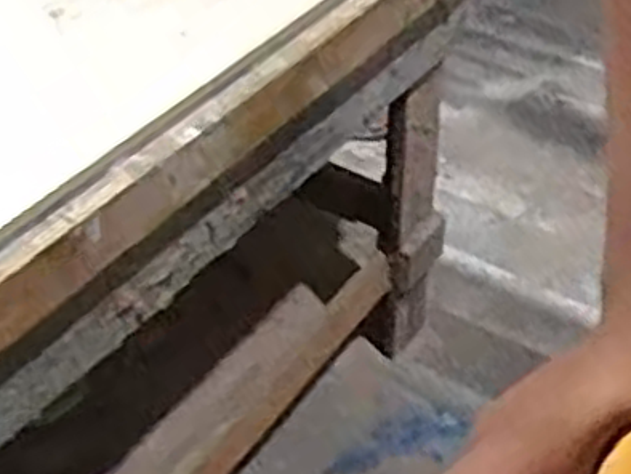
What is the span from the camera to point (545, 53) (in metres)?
2.204

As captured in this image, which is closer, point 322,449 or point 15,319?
point 15,319

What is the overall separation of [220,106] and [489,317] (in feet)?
2.963

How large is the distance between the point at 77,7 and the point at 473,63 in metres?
1.262

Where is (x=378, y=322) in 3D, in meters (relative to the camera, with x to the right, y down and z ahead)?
(0.098, 0.135, 1.627)

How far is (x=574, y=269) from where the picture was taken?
1.715 metres

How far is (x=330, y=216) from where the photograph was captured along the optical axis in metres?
1.874

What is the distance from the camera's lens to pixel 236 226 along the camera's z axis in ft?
3.377

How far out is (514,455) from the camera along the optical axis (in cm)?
29.3

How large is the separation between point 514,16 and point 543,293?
87.2 cm

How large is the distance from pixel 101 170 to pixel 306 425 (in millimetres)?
786

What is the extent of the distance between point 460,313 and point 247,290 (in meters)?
0.368

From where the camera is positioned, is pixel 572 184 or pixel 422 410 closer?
pixel 422 410

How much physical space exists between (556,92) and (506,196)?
364 millimetres

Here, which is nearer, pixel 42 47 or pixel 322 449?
pixel 42 47

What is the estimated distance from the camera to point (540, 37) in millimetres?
2228

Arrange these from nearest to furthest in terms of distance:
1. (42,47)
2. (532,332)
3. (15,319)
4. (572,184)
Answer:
(15,319) < (42,47) < (532,332) < (572,184)

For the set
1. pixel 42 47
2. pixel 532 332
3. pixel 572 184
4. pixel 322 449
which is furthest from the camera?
pixel 572 184

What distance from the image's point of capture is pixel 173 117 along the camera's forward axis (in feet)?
2.817

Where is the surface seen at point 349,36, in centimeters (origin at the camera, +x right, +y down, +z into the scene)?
(3.5, -20.4, 101.9)

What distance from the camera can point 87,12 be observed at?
1006 millimetres

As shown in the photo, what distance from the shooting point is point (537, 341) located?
1668mm

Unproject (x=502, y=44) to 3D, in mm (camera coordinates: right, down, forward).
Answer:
(393, -410, 2166)
